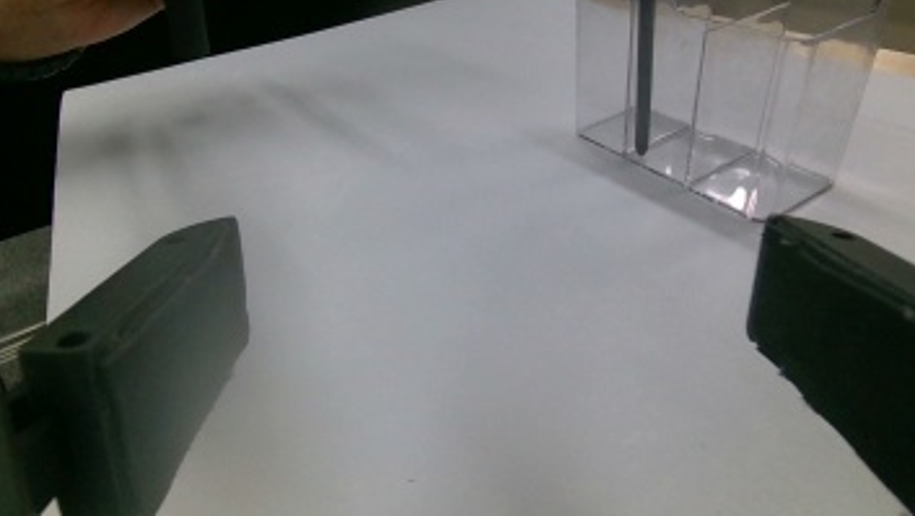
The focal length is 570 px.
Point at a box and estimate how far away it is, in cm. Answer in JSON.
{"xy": [737, 76], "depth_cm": 23.2}
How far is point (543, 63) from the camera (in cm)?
44.6
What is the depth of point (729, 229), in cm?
25.1
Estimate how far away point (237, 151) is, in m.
0.373
